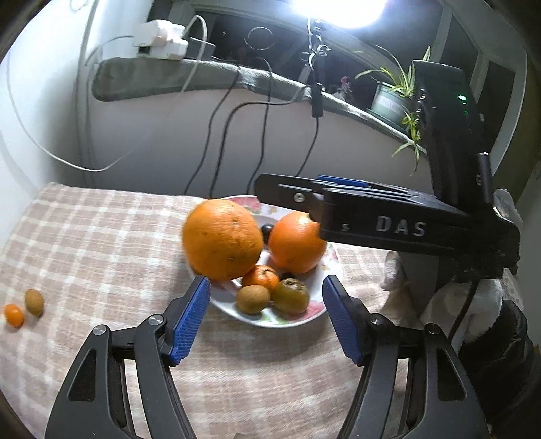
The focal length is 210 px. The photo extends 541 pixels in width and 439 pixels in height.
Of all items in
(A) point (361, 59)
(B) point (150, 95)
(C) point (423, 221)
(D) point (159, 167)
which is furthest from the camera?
(A) point (361, 59)

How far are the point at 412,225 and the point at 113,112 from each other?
47.1 centimetres

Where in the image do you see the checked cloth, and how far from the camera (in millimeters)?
(101, 243), 187 millimeters

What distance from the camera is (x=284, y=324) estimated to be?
6.33 inches

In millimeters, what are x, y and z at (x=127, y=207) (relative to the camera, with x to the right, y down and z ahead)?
(-190, -23, 238)

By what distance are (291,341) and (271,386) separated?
0.05 m

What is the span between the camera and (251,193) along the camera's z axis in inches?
18.77

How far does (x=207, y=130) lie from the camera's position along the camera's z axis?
0.36 metres

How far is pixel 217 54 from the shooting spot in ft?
1.09

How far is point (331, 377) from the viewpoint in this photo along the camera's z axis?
15.7cm

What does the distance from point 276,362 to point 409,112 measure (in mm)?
515

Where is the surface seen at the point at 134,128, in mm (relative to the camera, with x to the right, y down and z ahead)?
(-261, -188, 317)

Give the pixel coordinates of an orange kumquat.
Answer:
[14, 314]

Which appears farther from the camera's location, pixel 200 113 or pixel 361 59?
pixel 361 59

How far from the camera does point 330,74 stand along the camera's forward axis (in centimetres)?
88.0

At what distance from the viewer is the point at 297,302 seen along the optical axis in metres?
0.17

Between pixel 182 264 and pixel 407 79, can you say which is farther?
pixel 407 79

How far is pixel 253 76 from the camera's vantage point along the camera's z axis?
0.977ft
